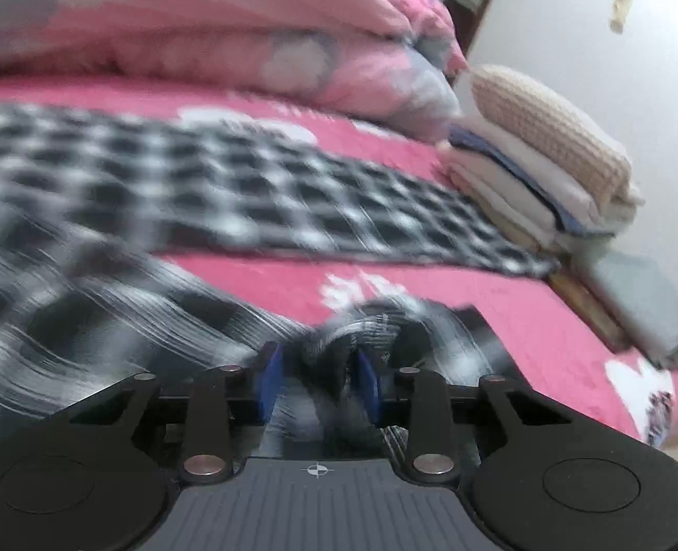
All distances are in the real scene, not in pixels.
### Compute the norm of the vector from pixel [523, 151] to pixel [587, 314].
24.1 cm

### Estimate the distance from the camera to pixel [587, 314].
39.4 cm

### Depth reading at pixel [560, 391]?
24.5 cm

### For this image, is the camera closer to pixel [415, 71] or not, when compared with pixel [345, 166]? True or false?
False

### Depth reading at pixel [541, 9]?
137.5 cm

### What's the range from the camera to pixel [523, 151]?
48.5 cm

### What's the camera's distance to pixel [275, 5]?
48.7 cm

